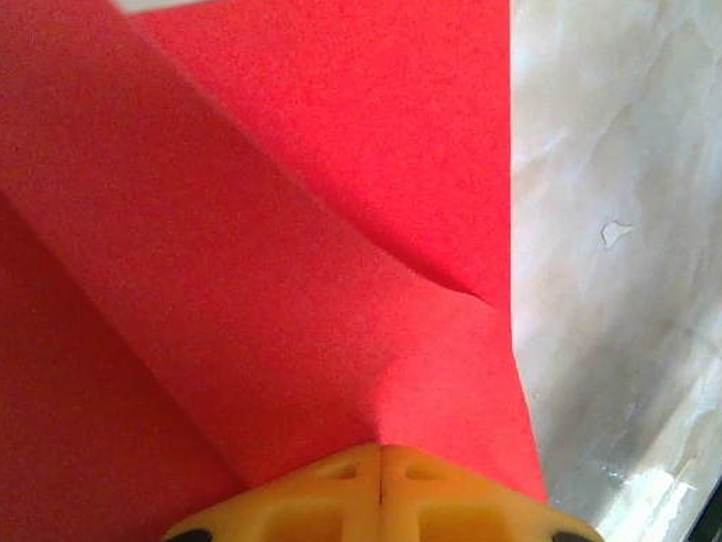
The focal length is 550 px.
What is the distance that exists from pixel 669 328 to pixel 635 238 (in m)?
0.056

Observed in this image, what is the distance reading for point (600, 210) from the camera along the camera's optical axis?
128mm

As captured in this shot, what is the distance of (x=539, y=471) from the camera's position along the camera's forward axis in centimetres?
13.3

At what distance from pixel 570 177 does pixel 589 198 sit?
0.037 feet

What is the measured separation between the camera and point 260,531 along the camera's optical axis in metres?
0.067

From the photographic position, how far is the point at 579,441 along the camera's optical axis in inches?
6.07

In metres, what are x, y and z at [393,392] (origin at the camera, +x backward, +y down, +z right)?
(-0.090, 0.020, 0.005)

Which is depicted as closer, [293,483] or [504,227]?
[293,483]

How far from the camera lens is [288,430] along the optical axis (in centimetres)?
7.8

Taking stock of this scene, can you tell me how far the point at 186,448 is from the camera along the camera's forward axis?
68 mm

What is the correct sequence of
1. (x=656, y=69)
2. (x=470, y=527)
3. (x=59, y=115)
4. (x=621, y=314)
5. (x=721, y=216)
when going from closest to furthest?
(x=59, y=115) < (x=470, y=527) < (x=656, y=69) < (x=621, y=314) < (x=721, y=216)

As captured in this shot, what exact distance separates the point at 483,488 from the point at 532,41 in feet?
0.242

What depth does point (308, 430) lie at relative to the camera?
80 millimetres

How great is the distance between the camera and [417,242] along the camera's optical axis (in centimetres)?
8.6

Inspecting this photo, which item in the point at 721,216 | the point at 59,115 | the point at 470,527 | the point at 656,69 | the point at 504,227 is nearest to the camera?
the point at 59,115

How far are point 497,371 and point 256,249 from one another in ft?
0.202

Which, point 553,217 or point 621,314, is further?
point 621,314

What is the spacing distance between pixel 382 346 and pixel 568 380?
75 millimetres

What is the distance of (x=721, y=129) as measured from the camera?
0.168 metres

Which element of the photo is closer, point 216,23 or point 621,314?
point 216,23

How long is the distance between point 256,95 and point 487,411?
0.077 metres

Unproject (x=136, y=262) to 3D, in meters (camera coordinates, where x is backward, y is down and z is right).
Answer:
(-0.059, -0.001, -0.024)

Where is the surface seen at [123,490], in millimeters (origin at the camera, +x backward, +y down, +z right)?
(-64, 26, -28)
